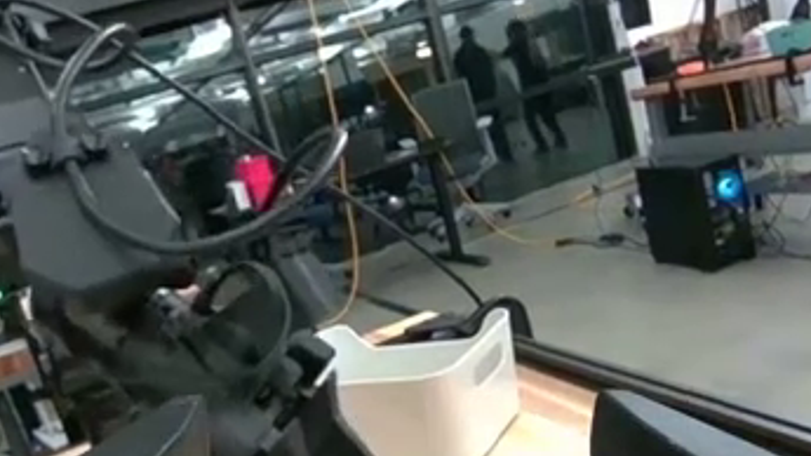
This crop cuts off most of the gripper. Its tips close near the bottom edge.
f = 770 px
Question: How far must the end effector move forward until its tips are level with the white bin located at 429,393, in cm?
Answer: 38.4 cm.

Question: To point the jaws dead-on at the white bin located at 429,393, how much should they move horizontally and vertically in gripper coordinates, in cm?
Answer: 4.8 cm right, then 19.1 cm down.

